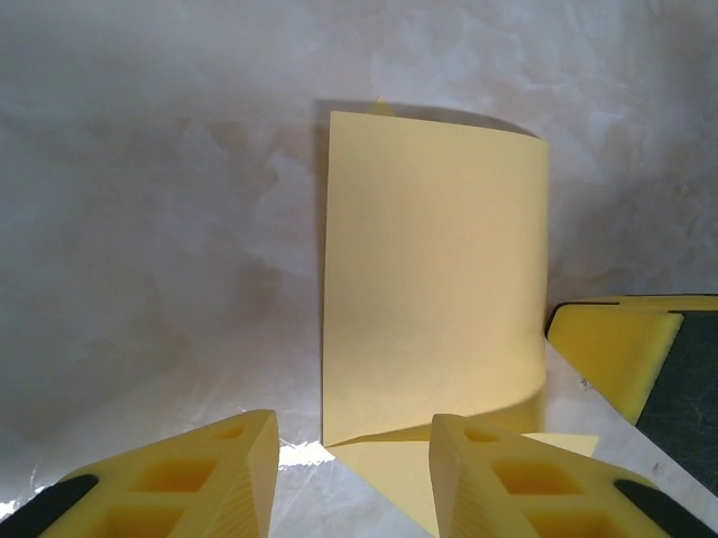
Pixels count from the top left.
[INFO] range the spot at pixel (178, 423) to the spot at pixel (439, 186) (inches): 3.9
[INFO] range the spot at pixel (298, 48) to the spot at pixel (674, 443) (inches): 6.0
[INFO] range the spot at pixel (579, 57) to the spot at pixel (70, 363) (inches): 7.7
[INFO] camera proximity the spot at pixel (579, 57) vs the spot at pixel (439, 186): spot at pixel (439, 186)
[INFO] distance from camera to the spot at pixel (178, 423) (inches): 4.4
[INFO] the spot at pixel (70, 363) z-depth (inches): 3.9
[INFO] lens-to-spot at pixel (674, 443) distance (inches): 4.9
